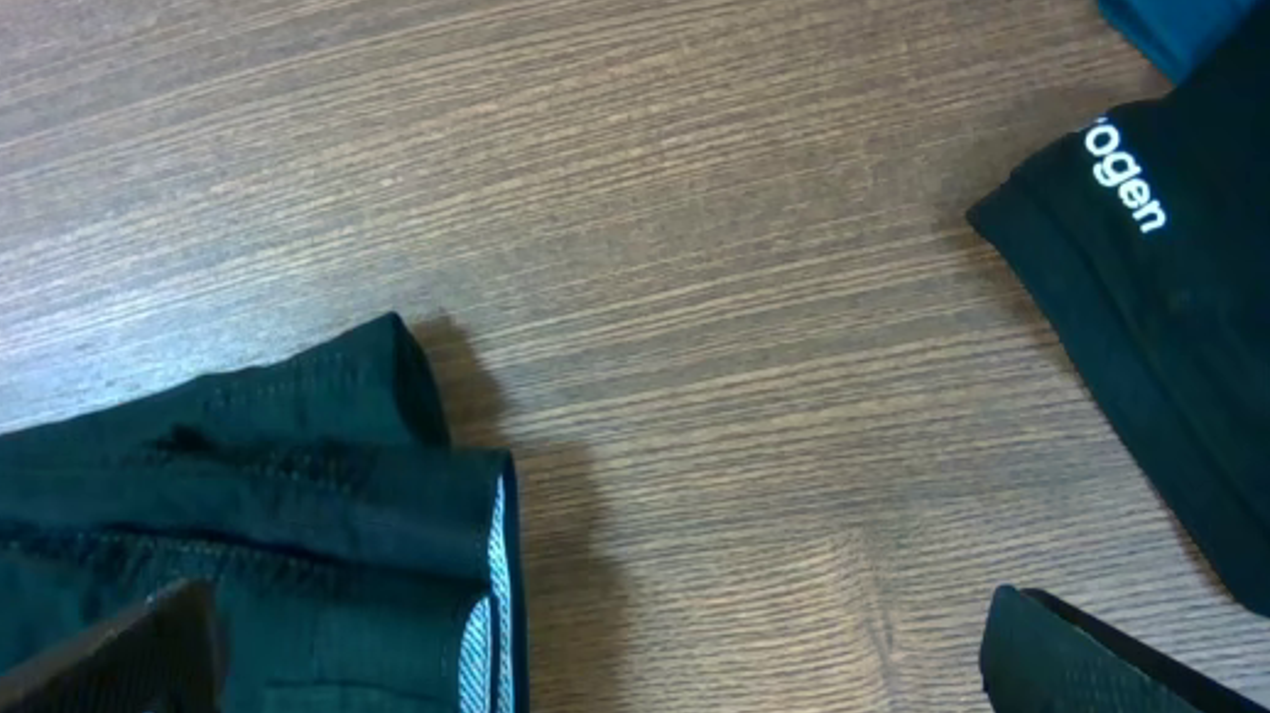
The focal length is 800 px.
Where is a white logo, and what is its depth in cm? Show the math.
Location: (1114, 172)
Endpoints: (1091, 130), (1154, 229)
Size in pixels = sqrt((1154 - 1091)**2 + (229 - 130)**2) = 117 px
Real size ~ 2.7 cm
Distance = focal length * real size / size in pixels = 800 * 2.7 / 117 = 18.5 cm
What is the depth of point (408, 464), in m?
0.211
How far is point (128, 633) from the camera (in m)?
0.076
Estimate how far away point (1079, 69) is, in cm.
21.1
